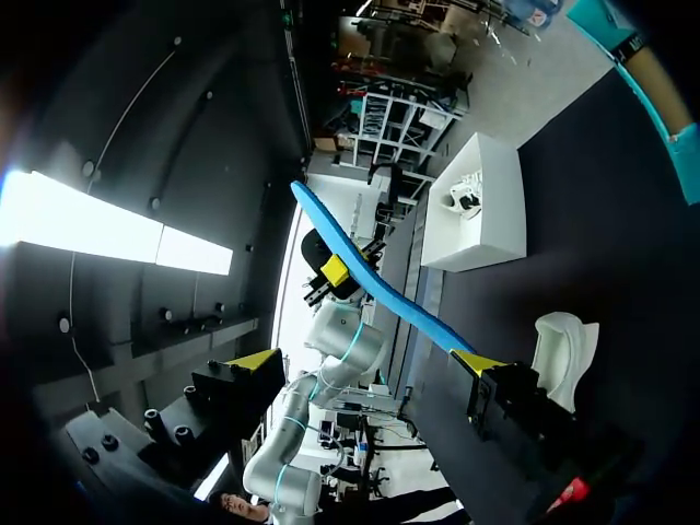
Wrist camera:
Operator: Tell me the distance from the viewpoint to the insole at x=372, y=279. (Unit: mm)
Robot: 189 mm
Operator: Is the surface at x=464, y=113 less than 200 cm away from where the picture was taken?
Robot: no
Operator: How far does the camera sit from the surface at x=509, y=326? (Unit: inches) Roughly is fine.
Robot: 18 in
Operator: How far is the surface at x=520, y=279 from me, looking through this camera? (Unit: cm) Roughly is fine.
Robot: 45 cm
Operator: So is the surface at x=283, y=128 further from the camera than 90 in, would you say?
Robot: yes
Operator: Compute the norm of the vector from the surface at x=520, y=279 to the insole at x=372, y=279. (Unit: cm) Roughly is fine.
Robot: 44 cm
